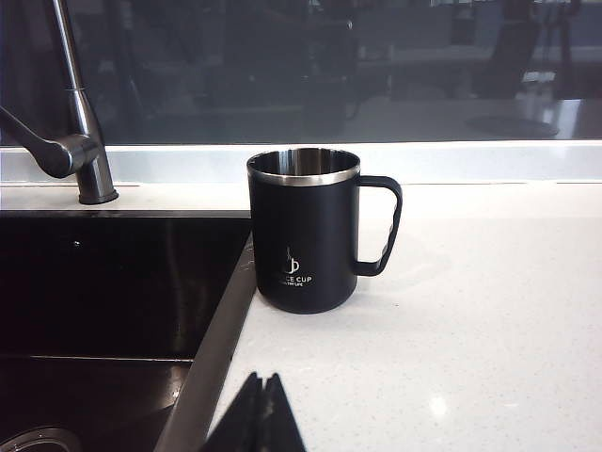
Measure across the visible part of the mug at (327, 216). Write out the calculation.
Physical size ~ 12.2 cm
Opposite edges: (322, 149), (334, 307)
Apparent size = sqrt((334 - 322)**2 + (307 - 149)**2) = 158 px
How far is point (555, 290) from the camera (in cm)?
34.5
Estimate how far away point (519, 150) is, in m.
0.581
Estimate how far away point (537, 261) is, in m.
0.391
